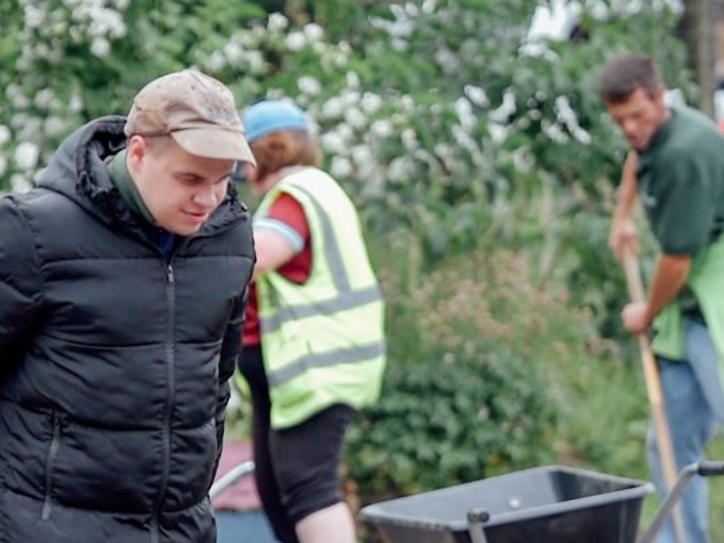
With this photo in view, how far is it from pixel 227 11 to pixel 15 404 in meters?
7.59

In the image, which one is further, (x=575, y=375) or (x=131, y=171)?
(x=575, y=375)

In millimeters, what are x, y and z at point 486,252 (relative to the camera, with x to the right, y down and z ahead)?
(513, -78, 16941)

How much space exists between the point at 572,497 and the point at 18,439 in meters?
3.95

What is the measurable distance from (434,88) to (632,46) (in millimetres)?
1063

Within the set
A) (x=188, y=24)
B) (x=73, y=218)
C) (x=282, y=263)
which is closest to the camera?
(x=73, y=218)

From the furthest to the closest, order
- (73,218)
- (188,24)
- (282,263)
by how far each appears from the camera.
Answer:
(188,24) > (282,263) > (73,218)

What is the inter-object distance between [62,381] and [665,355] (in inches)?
223

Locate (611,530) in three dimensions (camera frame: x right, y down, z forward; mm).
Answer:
(633, 657, 10396)

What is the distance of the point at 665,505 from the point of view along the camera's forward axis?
10157 millimetres

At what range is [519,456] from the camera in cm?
1479

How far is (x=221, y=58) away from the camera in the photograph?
49.6 ft

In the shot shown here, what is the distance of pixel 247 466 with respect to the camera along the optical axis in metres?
10.9

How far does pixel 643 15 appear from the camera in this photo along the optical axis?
1696 cm

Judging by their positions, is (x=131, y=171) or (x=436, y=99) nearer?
(x=131, y=171)

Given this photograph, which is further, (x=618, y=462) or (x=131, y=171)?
(x=618, y=462)

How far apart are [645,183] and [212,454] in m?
4.97

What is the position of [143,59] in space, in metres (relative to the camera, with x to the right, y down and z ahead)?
(-0.78, -0.76, 14.63)

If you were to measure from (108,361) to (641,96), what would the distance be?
197 inches

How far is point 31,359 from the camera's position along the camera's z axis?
7.73 metres

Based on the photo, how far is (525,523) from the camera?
994 centimetres

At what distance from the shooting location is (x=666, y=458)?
12655mm

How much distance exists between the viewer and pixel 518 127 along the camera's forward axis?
54.3ft
